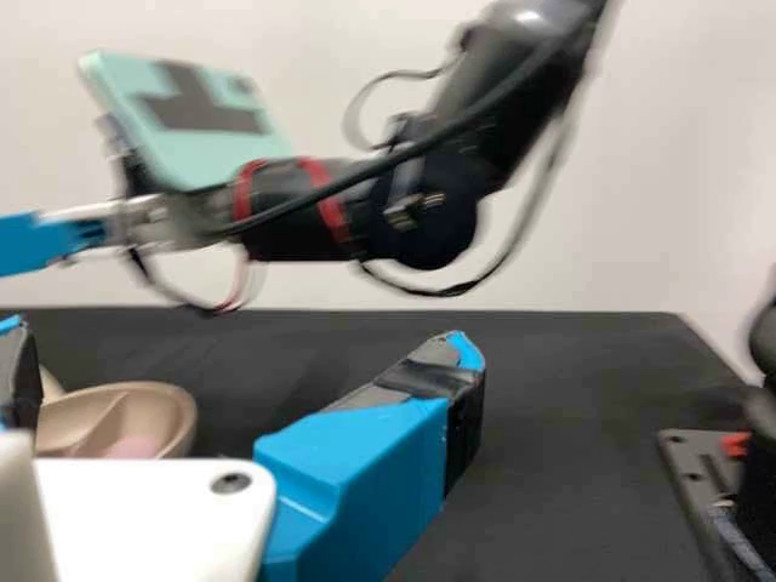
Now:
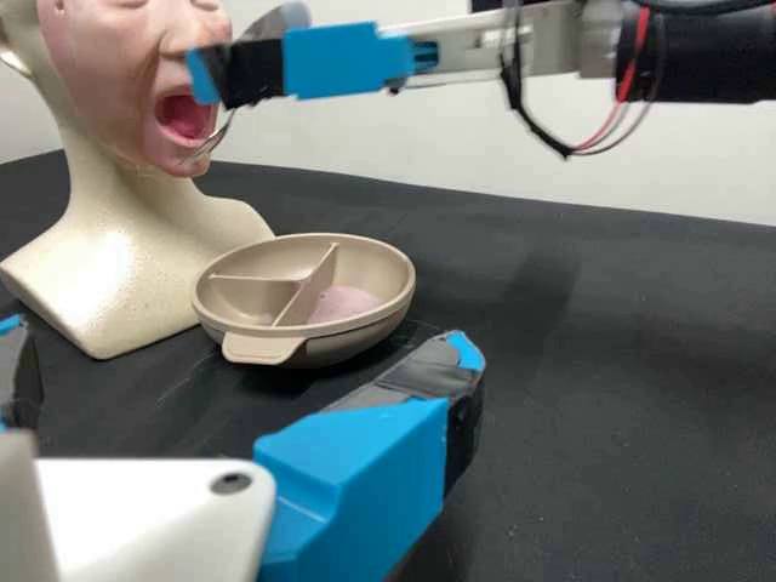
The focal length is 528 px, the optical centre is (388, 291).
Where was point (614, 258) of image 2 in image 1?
[396, 361]
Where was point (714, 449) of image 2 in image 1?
[451, 538]
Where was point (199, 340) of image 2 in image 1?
out of view
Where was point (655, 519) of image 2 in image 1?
out of view
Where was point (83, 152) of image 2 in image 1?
out of view
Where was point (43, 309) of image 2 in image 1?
out of view
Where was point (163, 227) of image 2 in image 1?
out of view
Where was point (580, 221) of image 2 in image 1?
[374, 327]
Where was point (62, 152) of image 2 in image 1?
out of view
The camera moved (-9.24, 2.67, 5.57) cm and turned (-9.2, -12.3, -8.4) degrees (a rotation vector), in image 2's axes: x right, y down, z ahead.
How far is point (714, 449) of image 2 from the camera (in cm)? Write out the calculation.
Same point in image 1: (451, 538)
Lens distortion: small
Corrected for the turn = (451, 538) rotated by (9.2, 12.3, 8.4) degrees = (532, 463)
Disparity in x = 532 - 714 = -182 px
Pixels from centre = 532 - 388 = 144 px
Depth = (focal length · move right - pixels from centre · move ahead) / disparity = (528 · (-9.24) - 144 · 5.57) / (-182) = (-4878.72 - 802.08) / (-182) = -5680.8 / (-182) = 31.2 cm
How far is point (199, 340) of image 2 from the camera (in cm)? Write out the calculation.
Same point in image 1: out of view, so can't triangulate
Depth by eye ≈ 44.5 cm
